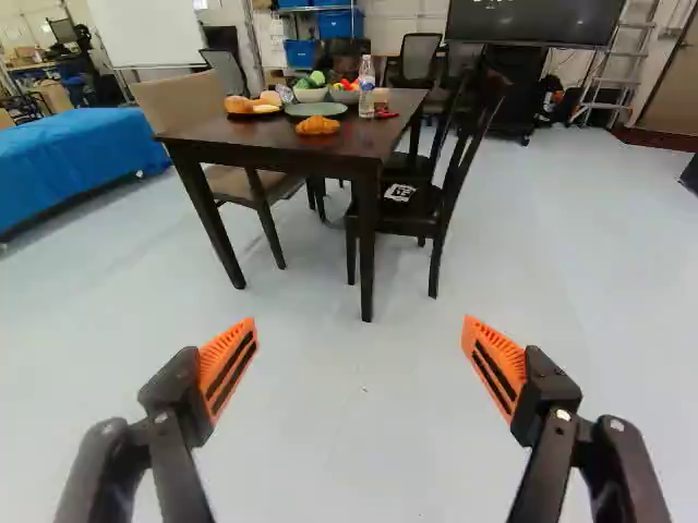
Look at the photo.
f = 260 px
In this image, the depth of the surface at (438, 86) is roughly 342 centimetres.
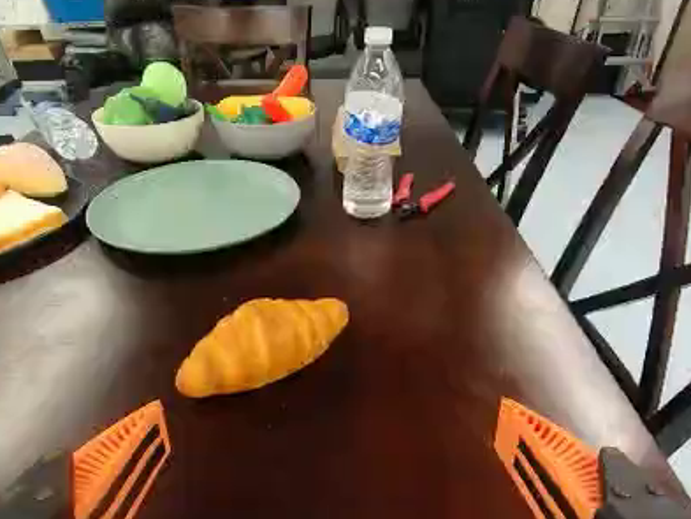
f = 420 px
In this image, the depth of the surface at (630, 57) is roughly 388 centimetres.
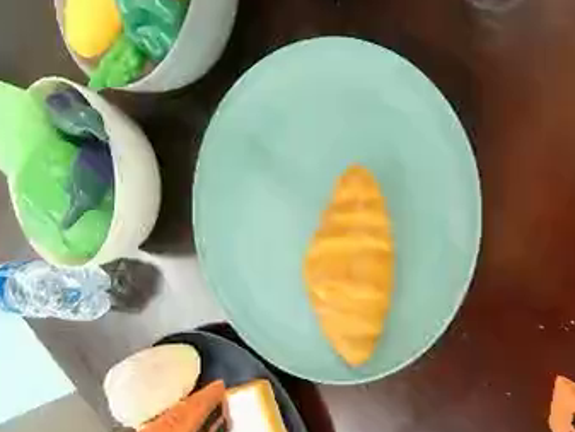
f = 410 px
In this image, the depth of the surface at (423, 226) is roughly 28 centimetres.
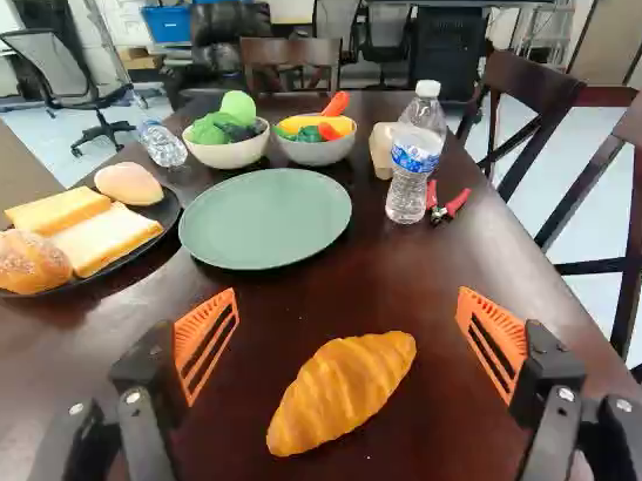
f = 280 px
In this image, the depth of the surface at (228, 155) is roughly 53 centimetres.
